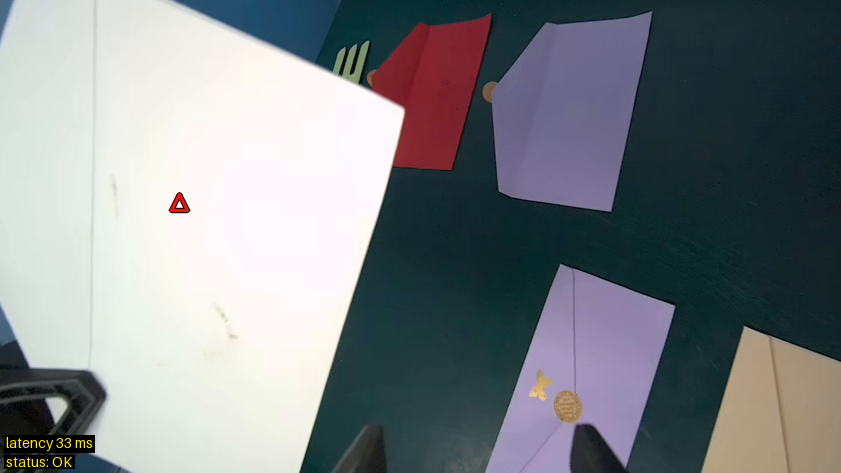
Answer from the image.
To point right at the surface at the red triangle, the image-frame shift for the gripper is up.
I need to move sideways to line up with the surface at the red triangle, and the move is one hundred nineteen millimetres to the left.
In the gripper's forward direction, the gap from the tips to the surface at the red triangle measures eighty-four millimetres.
